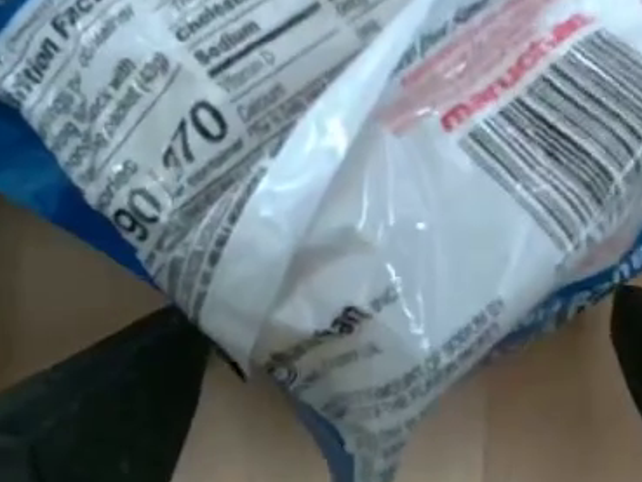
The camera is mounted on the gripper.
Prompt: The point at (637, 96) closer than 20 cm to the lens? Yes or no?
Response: yes

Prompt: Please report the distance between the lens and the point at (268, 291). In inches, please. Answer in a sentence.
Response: The point at (268, 291) sits 3 in from the camera.

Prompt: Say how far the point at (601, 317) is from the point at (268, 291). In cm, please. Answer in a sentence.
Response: A straight line from the point at (601, 317) to the point at (268, 291) would be 8 cm long.

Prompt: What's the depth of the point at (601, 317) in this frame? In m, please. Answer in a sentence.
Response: The range from the camera to the point at (601, 317) is 0.12 m.

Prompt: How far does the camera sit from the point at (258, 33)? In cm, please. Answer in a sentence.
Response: From the viewpoint of this photo, the point at (258, 33) is 8 cm away.

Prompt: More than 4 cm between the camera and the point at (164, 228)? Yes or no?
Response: yes

